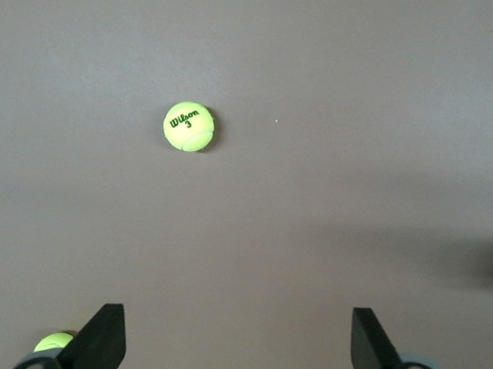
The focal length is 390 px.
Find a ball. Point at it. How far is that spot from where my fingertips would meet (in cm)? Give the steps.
Where the fingertips would meet: at (238, 329), depth ≈ 16.4 cm
Ball: at (187, 126), depth ≈ 51.4 cm
Ahead = object depth - fingertip depth = 51.4 - 16.4 = 35.0 cm
Right of the fingertips ≈ -9.0 cm
Down from the fingertips ≈ -13.7 cm
Distance = sqrt(ahead^2 + right^2 + down^2) = sqrt(35.0^2 + (-9.0)^2 + (-13.7)^2) = 38.6 cm
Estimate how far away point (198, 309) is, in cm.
61.5
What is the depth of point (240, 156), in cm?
57.7
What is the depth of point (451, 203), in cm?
57.3
